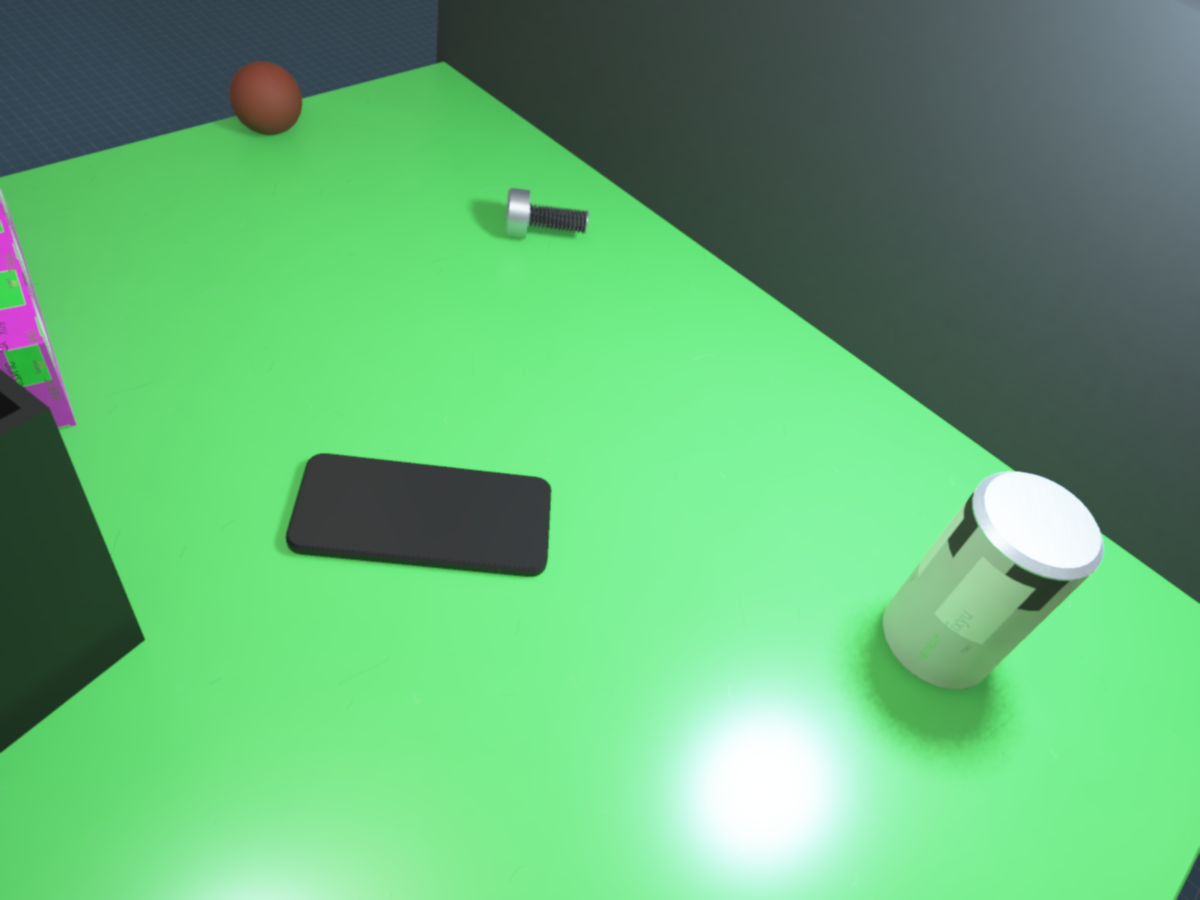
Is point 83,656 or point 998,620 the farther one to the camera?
point 998,620

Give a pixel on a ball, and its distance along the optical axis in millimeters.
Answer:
(265, 98), 721 millimeters

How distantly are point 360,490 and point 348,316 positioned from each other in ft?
0.533

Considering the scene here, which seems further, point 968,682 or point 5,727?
point 968,682

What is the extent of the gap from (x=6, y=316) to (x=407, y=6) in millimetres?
2226

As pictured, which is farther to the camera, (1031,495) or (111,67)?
(111,67)

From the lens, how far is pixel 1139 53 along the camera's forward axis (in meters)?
0.477

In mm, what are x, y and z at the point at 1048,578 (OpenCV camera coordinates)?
(212, 61, 427)

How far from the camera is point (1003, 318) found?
59.8cm

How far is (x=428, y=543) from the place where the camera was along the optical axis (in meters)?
0.512

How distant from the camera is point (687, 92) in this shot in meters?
0.699

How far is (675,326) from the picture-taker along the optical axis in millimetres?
687

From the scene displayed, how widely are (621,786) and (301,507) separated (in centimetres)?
23.4

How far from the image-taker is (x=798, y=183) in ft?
2.179

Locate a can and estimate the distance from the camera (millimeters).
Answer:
(991, 579), 443 millimeters

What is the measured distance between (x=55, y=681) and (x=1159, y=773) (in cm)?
57.2

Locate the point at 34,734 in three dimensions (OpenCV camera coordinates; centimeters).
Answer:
(-26.1, 13.1, 41.7)

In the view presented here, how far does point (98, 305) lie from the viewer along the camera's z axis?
0.601 meters

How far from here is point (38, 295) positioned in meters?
0.598
